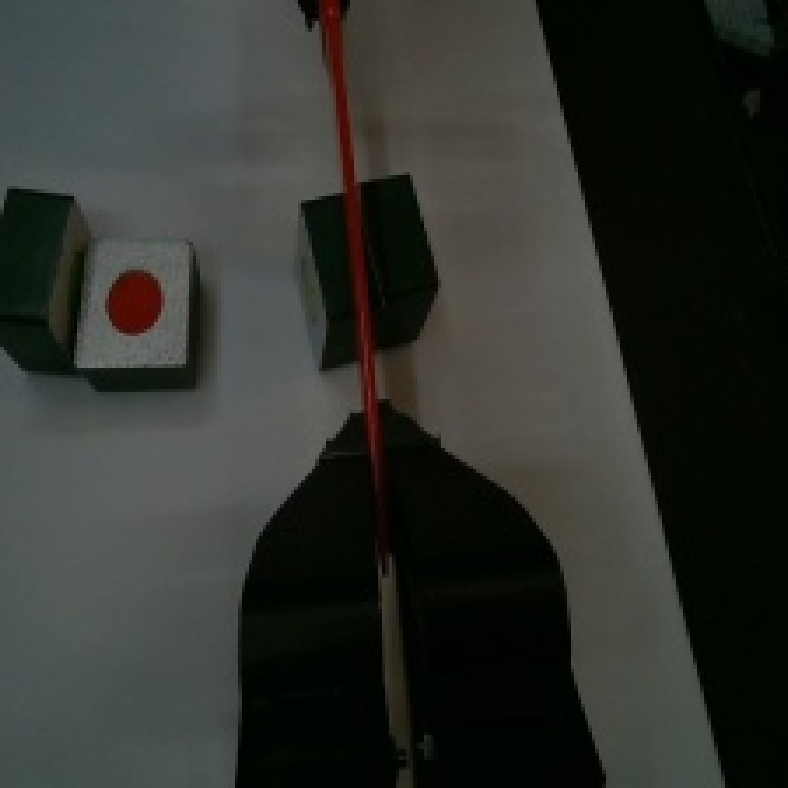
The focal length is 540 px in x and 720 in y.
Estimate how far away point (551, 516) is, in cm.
20.5
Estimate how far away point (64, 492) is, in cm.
18.9
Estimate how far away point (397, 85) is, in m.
0.261
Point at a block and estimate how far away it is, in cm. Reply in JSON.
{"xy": [141, 299], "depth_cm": 18.3}
